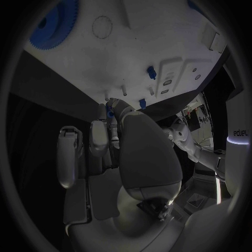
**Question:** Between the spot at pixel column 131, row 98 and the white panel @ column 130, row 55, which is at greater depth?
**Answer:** the spot at pixel column 131, row 98

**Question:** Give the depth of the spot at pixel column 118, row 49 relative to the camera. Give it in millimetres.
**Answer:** 75 millimetres

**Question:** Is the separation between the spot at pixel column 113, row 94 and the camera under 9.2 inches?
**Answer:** yes

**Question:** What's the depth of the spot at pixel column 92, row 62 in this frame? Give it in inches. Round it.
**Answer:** 3 inches

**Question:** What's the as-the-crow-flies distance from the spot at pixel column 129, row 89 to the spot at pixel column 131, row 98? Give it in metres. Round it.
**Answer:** 0.04 metres

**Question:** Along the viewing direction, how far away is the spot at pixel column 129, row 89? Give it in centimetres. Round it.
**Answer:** 16 centimetres

